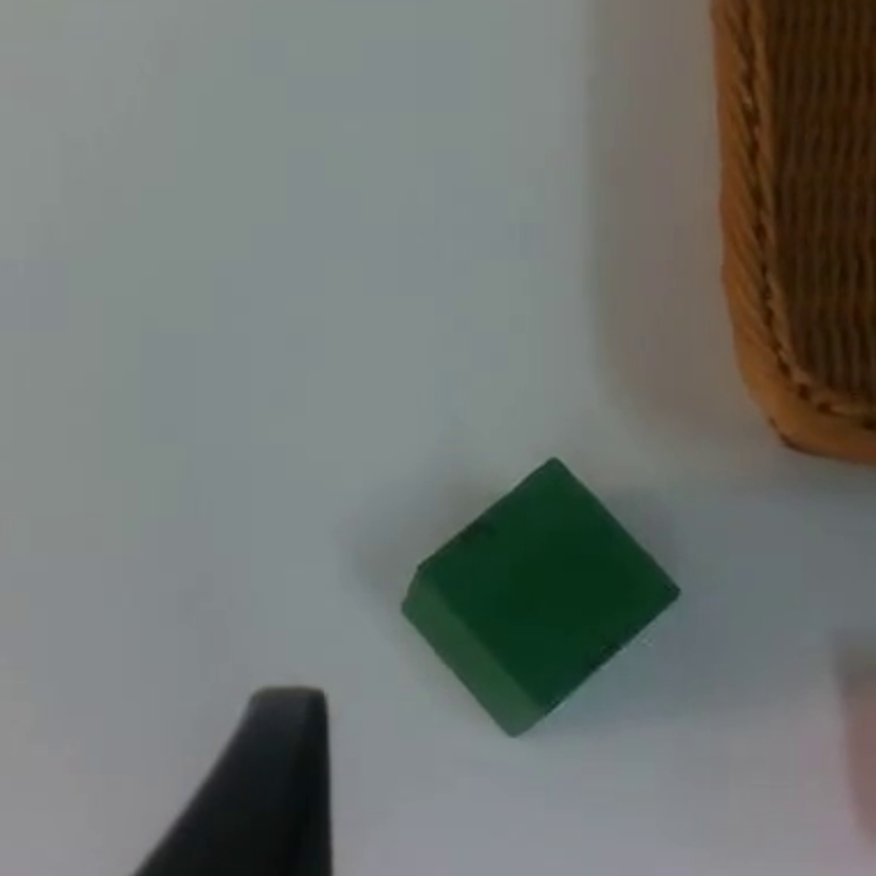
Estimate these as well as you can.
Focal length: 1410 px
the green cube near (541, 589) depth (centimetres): 35.6
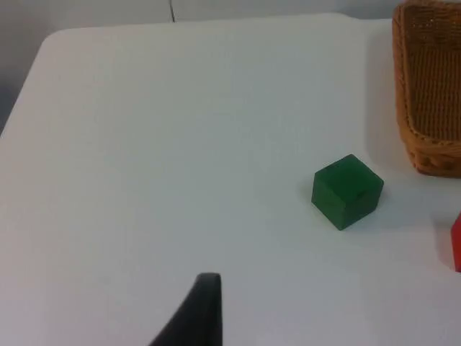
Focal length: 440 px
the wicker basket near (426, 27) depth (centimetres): 62.9
